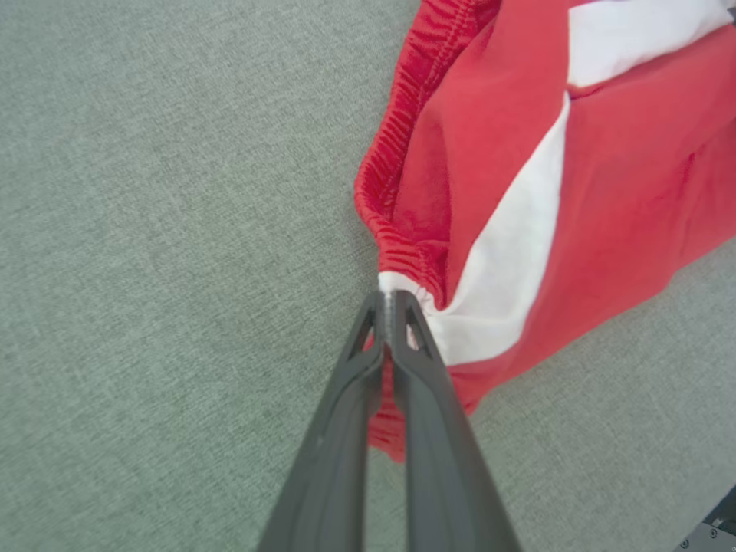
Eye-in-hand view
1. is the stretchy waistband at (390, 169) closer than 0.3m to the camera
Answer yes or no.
yes
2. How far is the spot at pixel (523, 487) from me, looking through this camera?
Its depth is about 0.133m.
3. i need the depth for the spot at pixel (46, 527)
The camera is 0.115m from the spot at pixel (46, 527).
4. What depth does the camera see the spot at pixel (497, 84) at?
The depth is 0.116m.
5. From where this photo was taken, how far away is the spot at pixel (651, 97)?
Its depth is about 0.136m.
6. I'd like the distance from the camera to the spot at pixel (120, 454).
I'd say 0.121m.
